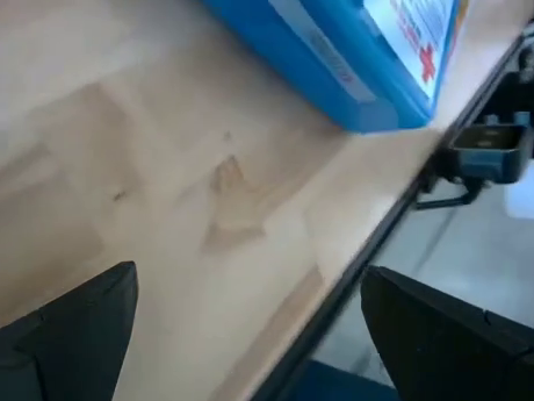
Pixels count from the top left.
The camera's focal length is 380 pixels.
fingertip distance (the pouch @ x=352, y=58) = 10.6 cm.
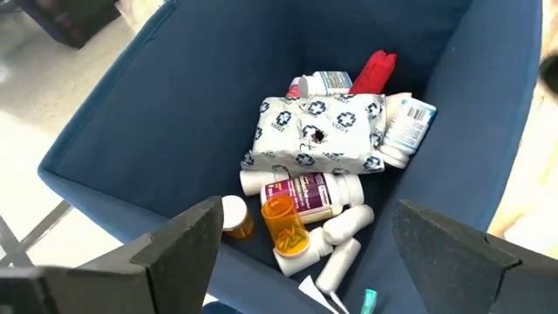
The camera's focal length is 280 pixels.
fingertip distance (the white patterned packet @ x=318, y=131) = 27.5 cm.
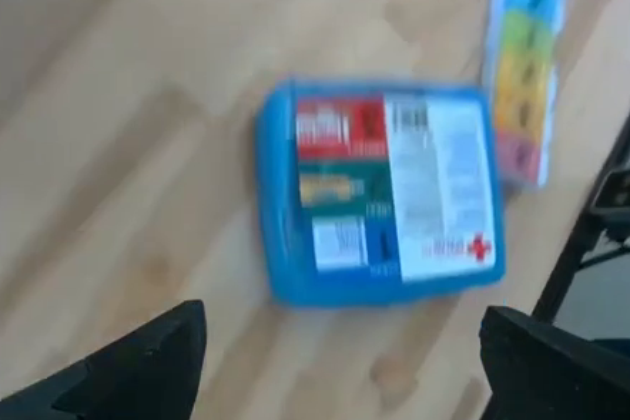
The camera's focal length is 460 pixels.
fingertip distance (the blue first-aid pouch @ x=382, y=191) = 20.4 cm.
